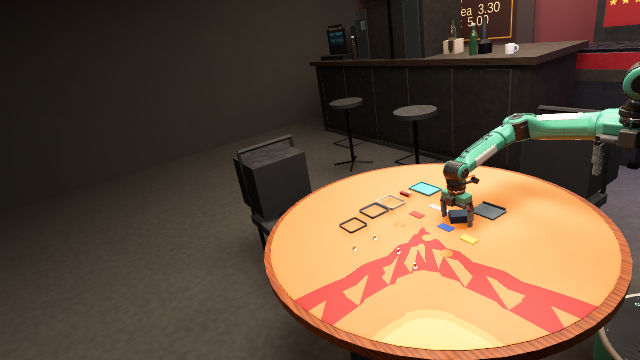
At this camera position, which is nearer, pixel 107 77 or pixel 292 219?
pixel 292 219

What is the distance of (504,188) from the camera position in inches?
63.90

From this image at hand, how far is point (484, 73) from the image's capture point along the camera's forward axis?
10.287ft

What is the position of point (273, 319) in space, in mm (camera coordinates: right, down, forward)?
(-271, 813, 2114)

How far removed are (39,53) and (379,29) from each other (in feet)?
13.456

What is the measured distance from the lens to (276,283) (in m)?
1.263

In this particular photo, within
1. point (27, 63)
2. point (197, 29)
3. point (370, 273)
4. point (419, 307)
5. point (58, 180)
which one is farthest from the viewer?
point (197, 29)

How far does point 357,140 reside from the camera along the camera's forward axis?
502.6 cm

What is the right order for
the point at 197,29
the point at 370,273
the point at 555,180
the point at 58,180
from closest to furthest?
the point at 370,273 → the point at 555,180 → the point at 58,180 → the point at 197,29

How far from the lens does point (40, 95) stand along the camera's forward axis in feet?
14.838

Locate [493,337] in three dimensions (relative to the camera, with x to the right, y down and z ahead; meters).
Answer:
(0.440, 0.399, 0.920)

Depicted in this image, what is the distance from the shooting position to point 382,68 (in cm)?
419.7

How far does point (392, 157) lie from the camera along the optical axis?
421.7cm

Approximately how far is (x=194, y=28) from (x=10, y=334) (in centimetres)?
432.4

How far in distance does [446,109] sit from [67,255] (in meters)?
3.791

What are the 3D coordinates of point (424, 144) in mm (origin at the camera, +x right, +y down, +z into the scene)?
(1158, -393, 4019)

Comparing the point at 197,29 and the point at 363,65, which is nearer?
the point at 363,65

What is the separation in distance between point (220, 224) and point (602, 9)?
3.986 meters

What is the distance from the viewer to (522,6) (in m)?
4.211

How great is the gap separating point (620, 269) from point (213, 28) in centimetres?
558.2

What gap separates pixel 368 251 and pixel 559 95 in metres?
2.793

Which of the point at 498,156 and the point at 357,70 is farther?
the point at 357,70

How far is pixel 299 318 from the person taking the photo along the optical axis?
1.109m
